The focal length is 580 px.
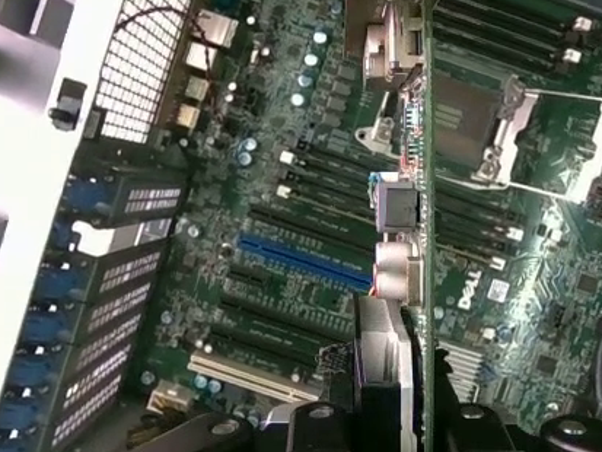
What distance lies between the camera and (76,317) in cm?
27.4

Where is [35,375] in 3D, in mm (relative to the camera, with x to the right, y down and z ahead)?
(-117, 66, 268)

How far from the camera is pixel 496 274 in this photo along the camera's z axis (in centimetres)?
36.1

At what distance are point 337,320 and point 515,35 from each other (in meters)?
0.21

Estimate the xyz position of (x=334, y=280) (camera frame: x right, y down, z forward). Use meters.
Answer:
(0.022, 0.035, 0.370)

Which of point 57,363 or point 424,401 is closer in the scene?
point 424,401

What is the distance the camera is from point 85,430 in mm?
334

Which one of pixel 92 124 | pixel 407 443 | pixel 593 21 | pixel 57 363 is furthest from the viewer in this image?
pixel 593 21

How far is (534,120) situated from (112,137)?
0.817 ft

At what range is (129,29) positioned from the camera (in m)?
0.27

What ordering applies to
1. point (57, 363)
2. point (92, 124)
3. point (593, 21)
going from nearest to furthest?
1. point (92, 124)
2. point (57, 363)
3. point (593, 21)

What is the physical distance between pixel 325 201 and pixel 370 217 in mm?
30

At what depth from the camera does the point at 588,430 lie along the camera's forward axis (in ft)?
0.33

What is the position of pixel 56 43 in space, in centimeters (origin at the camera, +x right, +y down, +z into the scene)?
(-15.5, -11.7, 37.3)

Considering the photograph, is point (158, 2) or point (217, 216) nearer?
point (158, 2)

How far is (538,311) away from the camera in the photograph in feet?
1.18

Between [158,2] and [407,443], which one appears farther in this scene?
[158,2]

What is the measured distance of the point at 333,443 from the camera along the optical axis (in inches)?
3.82

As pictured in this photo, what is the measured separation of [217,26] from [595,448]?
0.30 m

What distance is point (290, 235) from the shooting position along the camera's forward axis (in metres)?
0.37

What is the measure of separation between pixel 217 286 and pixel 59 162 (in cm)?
16.8

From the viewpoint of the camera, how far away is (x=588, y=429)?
10.0cm

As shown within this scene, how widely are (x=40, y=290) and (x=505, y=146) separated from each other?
0.27 meters
